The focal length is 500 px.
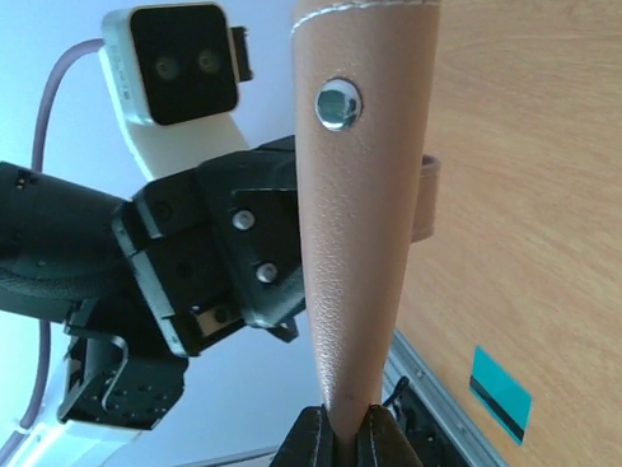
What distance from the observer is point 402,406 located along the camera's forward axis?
2.014 feet

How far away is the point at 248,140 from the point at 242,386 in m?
0.41

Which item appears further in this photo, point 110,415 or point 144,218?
point 110,415

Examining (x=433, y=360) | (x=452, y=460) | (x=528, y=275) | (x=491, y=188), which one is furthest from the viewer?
(x=433, y=360)

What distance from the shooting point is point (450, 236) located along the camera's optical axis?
50.1cm

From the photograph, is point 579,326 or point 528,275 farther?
point 528,275

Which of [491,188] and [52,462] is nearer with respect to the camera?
[52,462]

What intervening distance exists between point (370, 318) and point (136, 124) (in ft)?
0.49

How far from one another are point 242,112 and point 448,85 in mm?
293

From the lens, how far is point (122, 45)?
0.608 ft

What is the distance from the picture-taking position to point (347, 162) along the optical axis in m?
0.08

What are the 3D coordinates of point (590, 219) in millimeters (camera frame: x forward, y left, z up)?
(323, -187, 10)

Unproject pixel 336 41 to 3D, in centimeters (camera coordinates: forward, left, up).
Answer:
(7.5, -0.4, 2.8)

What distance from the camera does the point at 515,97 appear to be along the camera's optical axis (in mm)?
389

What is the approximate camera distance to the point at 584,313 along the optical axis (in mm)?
333

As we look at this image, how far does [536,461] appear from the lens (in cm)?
39.4

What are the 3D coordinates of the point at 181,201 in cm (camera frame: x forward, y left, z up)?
(18.5, 4.7, 1.1)

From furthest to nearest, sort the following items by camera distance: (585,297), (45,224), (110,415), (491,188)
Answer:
(491,188) → (585,297) → (110,415) → (45,224)

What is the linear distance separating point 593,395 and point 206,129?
309 mm

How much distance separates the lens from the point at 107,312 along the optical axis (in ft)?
0.91

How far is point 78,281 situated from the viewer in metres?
0.25
